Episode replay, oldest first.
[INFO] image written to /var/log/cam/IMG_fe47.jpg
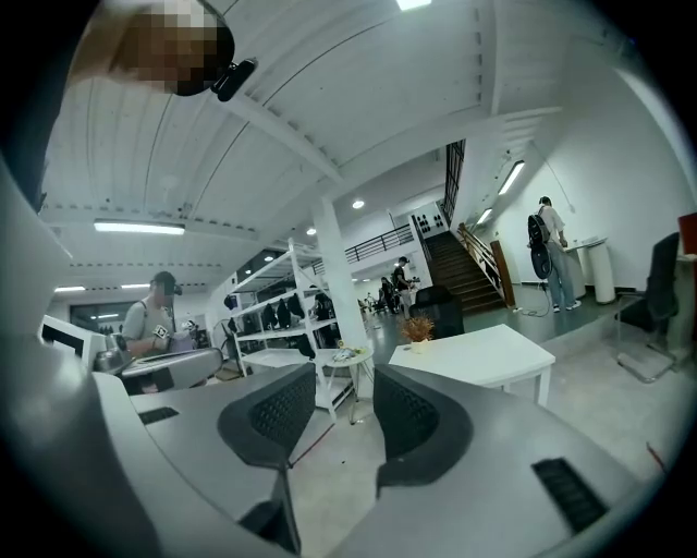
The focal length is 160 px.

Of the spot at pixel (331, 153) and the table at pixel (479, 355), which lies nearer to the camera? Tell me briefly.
I'd say the table at pixel (479, 355).
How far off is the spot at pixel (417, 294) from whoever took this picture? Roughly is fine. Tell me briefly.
Its depth is about 1.5 m.
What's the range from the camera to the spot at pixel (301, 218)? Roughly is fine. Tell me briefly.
2.3 m.
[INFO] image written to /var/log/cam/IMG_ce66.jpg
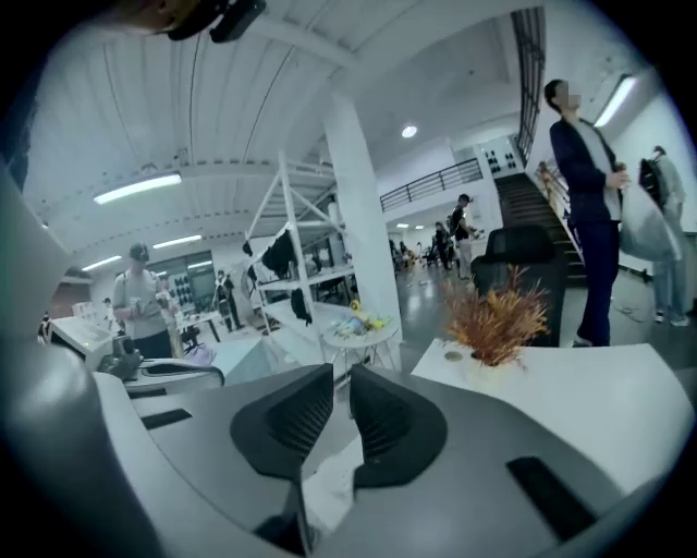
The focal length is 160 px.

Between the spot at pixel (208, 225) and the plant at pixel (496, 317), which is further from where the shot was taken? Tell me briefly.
My answer is the spot at pixel (208, 225).
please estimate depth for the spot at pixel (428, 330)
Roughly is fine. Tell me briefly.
That's 1.5 m.
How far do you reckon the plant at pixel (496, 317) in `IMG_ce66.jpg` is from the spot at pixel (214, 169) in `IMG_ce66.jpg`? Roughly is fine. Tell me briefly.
Straight line: 2.9 m.
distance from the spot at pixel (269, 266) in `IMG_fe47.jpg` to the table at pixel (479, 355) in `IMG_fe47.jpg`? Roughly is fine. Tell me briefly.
About 2.0 m apart.
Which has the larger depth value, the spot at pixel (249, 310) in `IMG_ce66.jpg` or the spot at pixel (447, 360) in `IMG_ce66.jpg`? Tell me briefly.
The spot at pixel (249, 310) in `IMG_ce66.jpg` is the more distant one.
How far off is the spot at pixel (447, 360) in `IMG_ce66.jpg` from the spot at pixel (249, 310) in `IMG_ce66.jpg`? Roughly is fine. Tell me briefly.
Somewhere around 5.3 m.
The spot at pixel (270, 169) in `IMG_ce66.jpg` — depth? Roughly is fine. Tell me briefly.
Somewhere near 2.0 m.
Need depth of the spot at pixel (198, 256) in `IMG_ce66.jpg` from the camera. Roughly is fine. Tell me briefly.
Maybe 3.7 m.
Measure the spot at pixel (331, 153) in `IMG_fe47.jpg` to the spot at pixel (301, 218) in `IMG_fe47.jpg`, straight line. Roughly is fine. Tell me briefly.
The distance is about 1.0 m.
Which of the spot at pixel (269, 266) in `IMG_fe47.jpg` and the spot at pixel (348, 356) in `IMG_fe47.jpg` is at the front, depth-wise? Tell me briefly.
the spot at pixel (348, 356) in `IMG_fe47.jpg`
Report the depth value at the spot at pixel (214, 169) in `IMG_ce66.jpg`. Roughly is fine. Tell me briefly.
Somewhere near 1.6 m.
